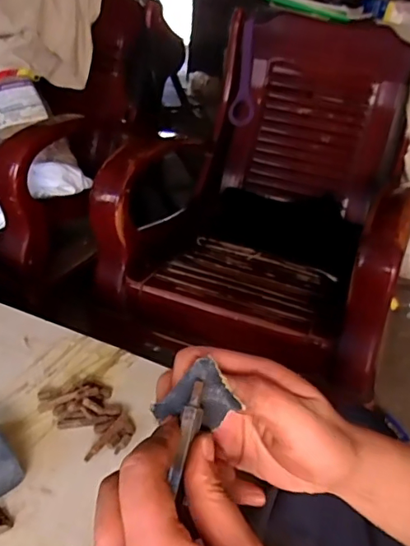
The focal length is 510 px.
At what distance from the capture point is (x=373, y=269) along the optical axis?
974 mm

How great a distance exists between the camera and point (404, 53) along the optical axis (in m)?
1.32

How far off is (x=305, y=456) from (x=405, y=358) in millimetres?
1280

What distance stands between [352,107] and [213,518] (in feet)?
4.46

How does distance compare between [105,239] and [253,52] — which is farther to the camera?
[253,52]

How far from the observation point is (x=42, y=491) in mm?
580

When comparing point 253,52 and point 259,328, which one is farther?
point 253,52

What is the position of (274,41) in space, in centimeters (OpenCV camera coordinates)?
(20.1, -66.8, 141.5)

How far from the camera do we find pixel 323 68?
54.69 inches

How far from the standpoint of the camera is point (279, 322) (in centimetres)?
109.0

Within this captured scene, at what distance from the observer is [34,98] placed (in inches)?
59.15

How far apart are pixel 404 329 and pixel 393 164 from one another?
53.5 cm

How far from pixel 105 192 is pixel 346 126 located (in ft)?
2.36

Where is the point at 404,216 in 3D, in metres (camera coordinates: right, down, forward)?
(0.394, -0.115, 0.975)

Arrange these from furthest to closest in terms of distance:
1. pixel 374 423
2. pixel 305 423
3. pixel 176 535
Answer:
pixel 374 423 → pixel 305 423 → pixel 176 535

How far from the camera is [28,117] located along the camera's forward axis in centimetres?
148.6

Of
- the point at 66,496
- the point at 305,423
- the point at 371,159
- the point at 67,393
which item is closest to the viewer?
the point at 305,423

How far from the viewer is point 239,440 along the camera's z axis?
30.6cm

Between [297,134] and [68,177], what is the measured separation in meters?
0.67

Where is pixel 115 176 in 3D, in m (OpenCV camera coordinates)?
(-0.197, -0.221, 1.129)

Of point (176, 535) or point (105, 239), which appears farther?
point (105, 239)

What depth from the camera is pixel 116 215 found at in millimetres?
1155

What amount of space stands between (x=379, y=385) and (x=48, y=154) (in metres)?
1.16
